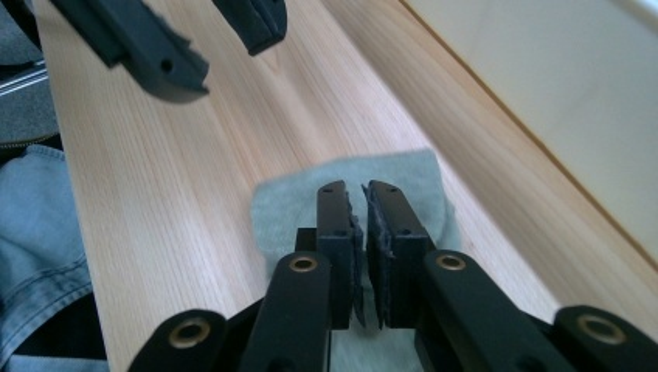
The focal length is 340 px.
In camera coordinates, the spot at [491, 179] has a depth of 16.0 cm.
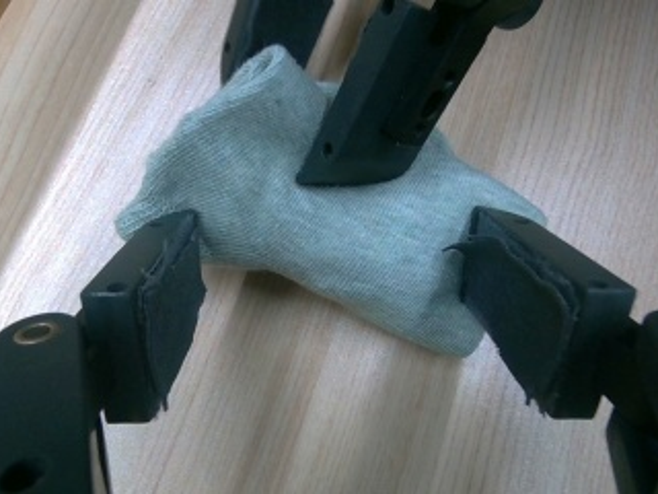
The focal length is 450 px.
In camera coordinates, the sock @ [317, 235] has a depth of 9.1 cm.
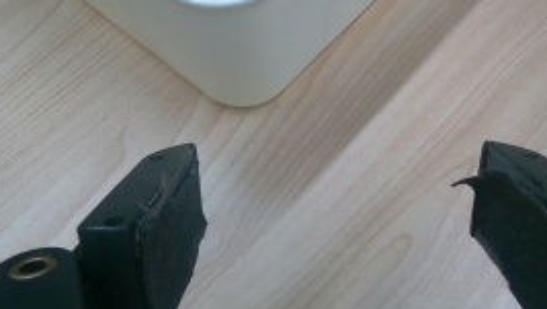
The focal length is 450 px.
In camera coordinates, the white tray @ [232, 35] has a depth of 16.0 cm.
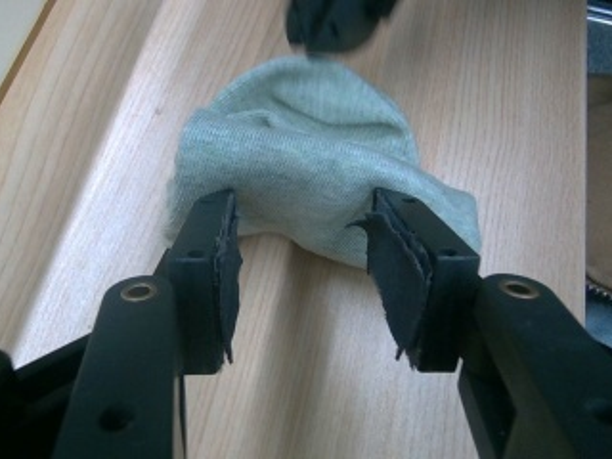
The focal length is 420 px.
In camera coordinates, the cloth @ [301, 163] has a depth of 9.3 cm.
